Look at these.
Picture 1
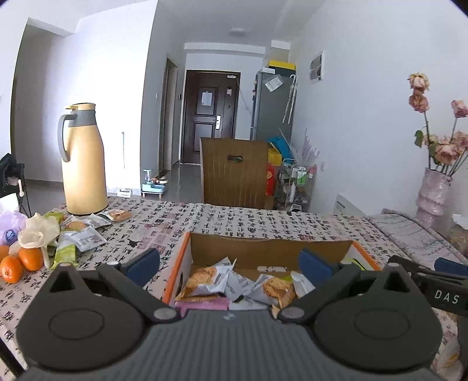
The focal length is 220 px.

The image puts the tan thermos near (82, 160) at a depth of 18.8 in.
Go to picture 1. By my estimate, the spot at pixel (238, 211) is 25.8 in from the camera.
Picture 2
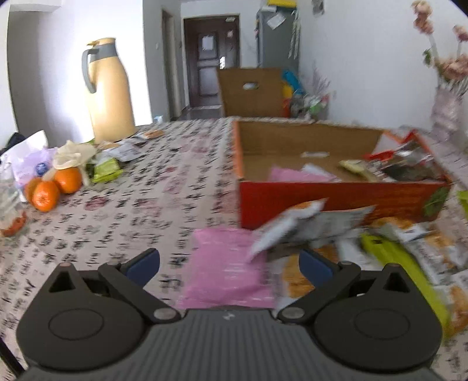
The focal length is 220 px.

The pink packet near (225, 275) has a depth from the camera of 6.7 in.
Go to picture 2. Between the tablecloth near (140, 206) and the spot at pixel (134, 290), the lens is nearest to the spot at pixel (134, 290).
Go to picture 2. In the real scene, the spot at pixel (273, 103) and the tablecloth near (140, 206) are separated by 42.4 in, point to point.
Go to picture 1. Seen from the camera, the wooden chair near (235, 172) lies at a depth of 46.5 in.
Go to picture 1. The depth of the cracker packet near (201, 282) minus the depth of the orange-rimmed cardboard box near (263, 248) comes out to -4.4 in.
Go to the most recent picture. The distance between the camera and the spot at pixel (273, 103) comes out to 45.0 in.
